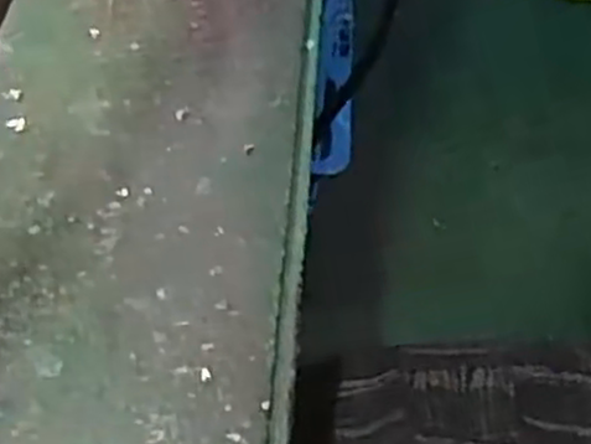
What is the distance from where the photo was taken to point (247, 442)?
23.4 centimetres

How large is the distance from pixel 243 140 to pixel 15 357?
0.099 m

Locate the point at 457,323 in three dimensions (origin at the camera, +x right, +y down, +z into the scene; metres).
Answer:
(0.212, 0.133, 1.251)

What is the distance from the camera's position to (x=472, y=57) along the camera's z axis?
47.12 inches

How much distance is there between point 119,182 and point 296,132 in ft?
0.195

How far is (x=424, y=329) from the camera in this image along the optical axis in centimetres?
125.0

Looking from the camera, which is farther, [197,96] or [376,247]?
[376,247]

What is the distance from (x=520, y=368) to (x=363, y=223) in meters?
0.841

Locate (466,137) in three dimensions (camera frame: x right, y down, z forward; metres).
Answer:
(0.220, -0.110, 1.234)

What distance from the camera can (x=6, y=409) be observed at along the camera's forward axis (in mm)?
231

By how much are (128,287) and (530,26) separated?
1.023m

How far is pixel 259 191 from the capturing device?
0.922 ft

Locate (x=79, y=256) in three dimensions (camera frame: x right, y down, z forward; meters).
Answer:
(-0.062, 0.010, 0.260)

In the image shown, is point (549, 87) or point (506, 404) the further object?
point (549, 87)

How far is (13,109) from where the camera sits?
0.941ft

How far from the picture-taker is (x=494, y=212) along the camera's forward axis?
1.256 m

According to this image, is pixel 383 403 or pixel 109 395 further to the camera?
pixel 383 403

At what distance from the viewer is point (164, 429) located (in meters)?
0.233

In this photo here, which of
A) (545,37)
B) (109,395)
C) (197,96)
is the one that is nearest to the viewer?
(109,395)

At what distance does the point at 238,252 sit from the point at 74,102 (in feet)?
0.251

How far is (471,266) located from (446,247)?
4.1cm

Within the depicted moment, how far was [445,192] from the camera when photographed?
4.096ft

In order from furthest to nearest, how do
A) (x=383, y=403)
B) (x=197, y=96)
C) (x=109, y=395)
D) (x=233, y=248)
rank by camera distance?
(x=383, y=403) > (x=197, y=96) > (x=233, y=248) > (x=109, y=395)
